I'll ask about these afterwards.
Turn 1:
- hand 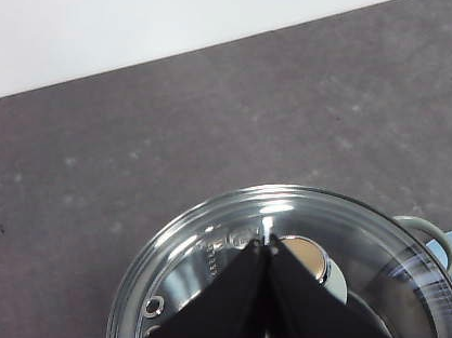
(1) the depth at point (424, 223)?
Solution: 41.7 cm.
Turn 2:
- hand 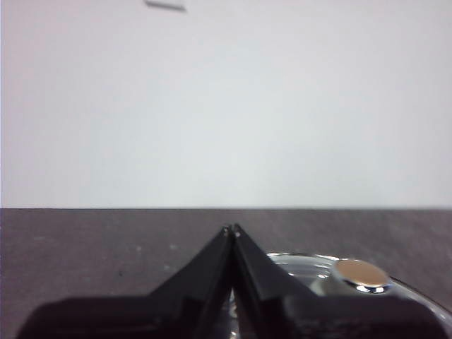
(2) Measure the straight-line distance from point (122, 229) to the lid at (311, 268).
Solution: 45.2 cm.
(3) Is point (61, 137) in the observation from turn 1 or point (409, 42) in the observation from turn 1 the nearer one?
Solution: Point (61, 137) in the observation from turn 1.
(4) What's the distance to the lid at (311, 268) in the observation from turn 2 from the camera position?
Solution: 36.8 cm.
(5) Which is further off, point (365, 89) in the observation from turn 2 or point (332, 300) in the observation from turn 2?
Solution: Point (365, 89) in the observation from turn 2.
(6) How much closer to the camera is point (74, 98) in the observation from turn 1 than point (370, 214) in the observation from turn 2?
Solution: 17.0 cm.
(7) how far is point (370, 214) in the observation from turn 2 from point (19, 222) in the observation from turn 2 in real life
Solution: 89.3 cm.
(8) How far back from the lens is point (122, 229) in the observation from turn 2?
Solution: 68.3 cm.
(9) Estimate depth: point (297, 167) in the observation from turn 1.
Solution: 65.2 cm.
